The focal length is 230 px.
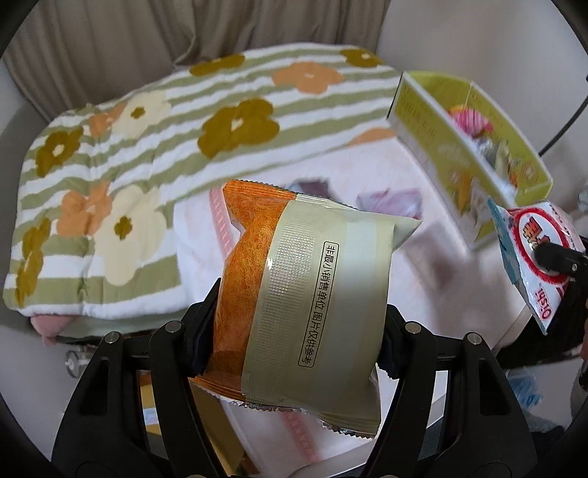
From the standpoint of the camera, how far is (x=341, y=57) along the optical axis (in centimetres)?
91.6

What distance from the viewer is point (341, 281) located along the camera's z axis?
0.246 feet

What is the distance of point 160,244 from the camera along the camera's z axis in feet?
1.535

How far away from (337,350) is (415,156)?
406 millimetres

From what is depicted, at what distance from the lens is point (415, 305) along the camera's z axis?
0.256 m

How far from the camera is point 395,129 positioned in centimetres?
39.8

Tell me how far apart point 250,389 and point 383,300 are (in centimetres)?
5.8

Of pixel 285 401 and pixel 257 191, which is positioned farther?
pixel 257 191

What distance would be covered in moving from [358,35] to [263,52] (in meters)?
0.691

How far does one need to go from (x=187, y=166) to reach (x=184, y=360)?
0.608 meters

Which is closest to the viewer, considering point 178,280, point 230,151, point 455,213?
point 455,213

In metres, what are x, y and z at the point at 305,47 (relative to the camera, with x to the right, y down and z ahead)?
(0.061, -0.936, 0.926)

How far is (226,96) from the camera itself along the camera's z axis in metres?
0.742

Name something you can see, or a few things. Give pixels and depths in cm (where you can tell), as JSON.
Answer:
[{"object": "quilted blanket", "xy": [146, 146], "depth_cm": 62.7}, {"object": "white bag", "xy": [529, 253]}, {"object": "orange-and-beige pouch", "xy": [301, 279], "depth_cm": 7.4}]

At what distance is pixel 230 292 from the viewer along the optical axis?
7.4 cm

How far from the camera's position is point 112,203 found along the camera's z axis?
0.510 metres

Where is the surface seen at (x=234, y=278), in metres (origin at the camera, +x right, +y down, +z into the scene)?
(-0.021, 0.019, 0.075)
